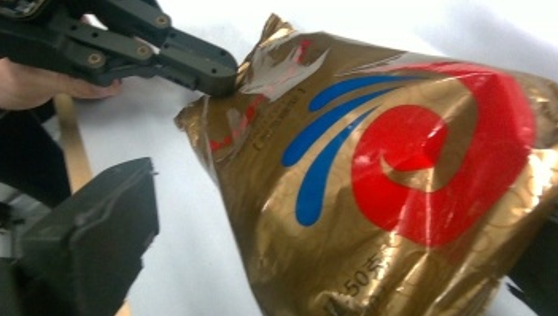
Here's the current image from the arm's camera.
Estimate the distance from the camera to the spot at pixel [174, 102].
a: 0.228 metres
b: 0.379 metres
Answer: a
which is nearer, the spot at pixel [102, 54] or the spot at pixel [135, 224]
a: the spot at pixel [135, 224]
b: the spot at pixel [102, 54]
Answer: a
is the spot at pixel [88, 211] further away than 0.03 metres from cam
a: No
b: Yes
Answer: b
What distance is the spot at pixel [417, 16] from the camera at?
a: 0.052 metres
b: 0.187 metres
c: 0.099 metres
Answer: b
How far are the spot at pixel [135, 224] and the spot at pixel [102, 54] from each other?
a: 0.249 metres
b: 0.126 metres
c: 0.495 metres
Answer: b
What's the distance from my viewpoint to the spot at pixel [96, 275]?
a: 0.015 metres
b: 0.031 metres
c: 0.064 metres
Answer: c
